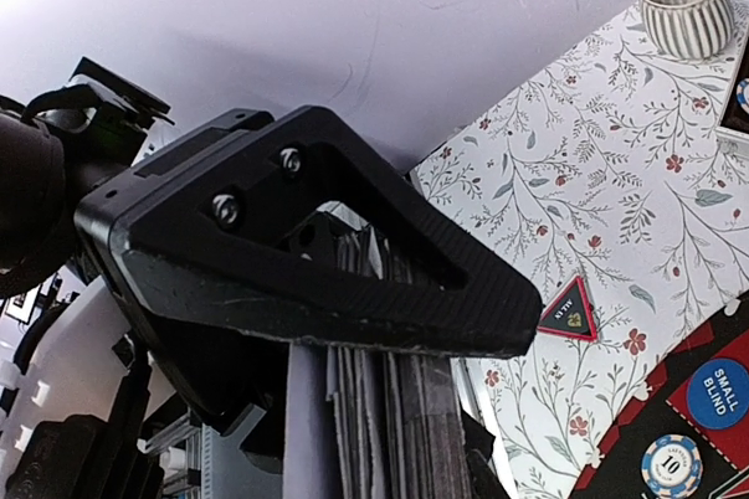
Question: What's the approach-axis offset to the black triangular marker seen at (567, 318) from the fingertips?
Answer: 0.215 meters

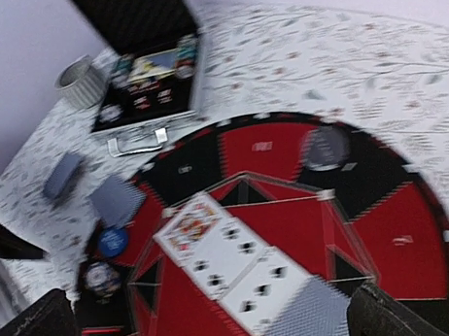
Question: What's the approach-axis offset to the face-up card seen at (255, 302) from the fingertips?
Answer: 0.153 meters

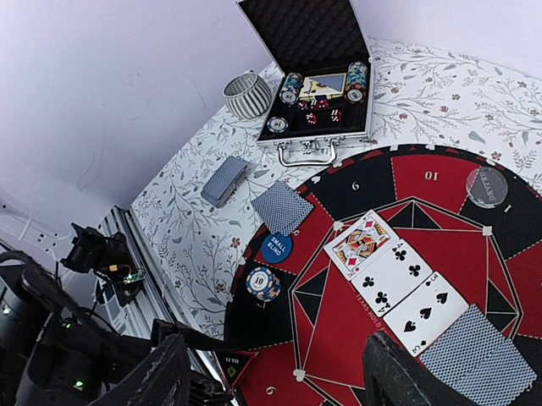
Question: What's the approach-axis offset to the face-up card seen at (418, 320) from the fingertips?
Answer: 0.129 meters

